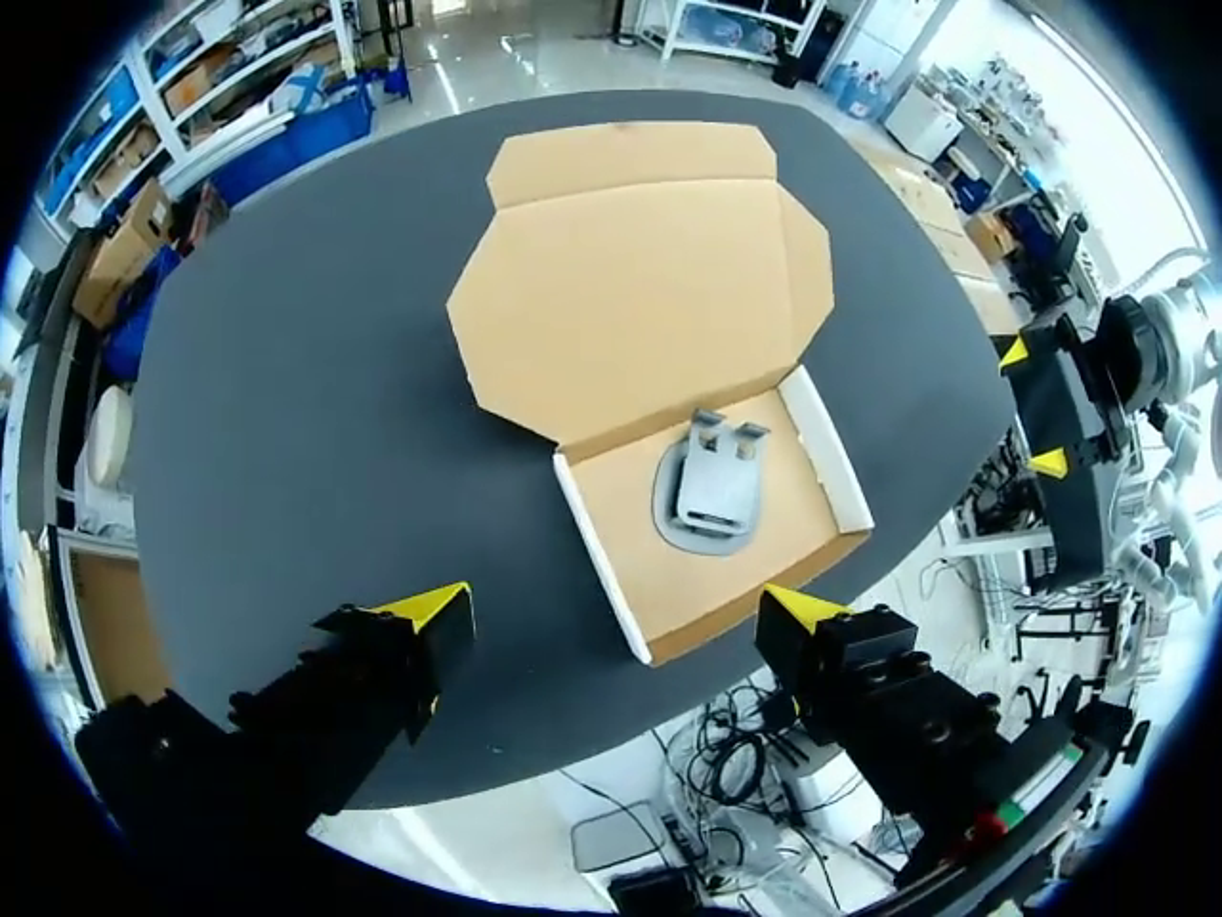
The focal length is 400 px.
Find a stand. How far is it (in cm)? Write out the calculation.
Position in the image: (718, 491)
Endpoints: (699, 554), (719, 414)
Size in pixels = √((719 − 699)² + (554 − 414)²) = 141 px
True size ≈ 9.8 cm
Distance from the camera = focal length × true size ÷ size in pixels = 400 × 9.8 ÷ 141 = 27.8 cm
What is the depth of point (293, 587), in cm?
22.2
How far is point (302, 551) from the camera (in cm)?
23.1
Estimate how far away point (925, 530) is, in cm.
30.8
